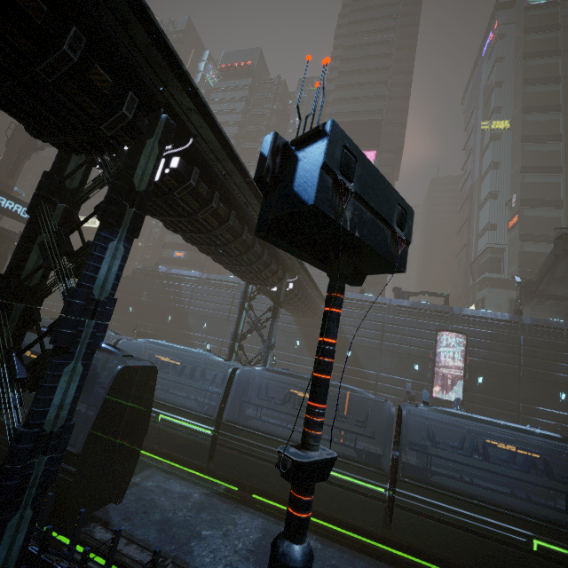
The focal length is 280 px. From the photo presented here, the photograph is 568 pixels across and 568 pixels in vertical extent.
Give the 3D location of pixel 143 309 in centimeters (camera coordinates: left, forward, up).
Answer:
(1939, 3916, -349)

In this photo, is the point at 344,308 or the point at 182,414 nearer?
the point at 182,414

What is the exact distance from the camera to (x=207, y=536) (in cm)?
1084

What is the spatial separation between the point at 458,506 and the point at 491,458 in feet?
11.3

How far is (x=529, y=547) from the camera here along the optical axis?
10195 mm

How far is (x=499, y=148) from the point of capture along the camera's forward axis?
5128 cm

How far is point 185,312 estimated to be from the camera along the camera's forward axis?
37094 mm

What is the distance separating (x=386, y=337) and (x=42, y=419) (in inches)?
1122

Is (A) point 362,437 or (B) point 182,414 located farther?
(A) point 362,437

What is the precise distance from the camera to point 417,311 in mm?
30125

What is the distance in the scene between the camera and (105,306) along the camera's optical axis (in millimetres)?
7051

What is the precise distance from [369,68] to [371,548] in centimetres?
6280

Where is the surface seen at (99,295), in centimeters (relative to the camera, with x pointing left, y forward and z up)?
(451, 695, -29)

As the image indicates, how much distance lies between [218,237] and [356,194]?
351 inches

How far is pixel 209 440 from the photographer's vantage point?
1426 cm

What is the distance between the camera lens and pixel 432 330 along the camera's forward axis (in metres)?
28.7

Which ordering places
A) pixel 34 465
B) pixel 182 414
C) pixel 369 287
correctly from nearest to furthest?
pixel 34 465, pixel 182 414, pixel 369 287

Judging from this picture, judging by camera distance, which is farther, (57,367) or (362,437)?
(362,437)

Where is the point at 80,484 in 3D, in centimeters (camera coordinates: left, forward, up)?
(616, 859, -606)

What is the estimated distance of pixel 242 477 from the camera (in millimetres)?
13586

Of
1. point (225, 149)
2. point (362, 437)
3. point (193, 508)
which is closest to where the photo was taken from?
point (225, 149)

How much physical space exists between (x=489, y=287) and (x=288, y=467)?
58.2 metres

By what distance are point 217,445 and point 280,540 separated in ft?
39.2
